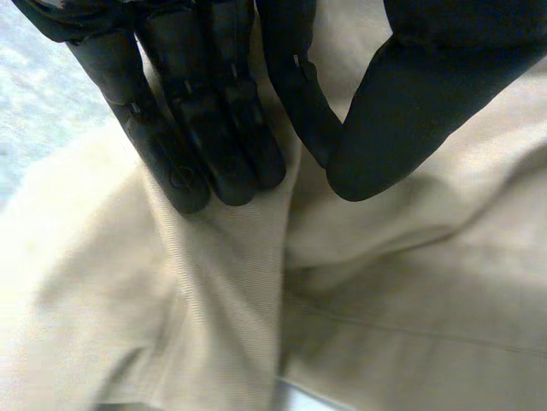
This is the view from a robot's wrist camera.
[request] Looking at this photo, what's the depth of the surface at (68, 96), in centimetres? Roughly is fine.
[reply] Approximately 52 centimetres.
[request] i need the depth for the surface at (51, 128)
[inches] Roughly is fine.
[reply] Looks like 21 inches.
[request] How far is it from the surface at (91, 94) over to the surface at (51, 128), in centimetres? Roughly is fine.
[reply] Best guess: 8 centimetres.
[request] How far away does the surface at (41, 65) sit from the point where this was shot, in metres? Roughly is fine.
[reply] Depth: 0.49 metres.
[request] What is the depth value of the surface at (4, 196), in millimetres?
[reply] Roughly 517 millimetres.
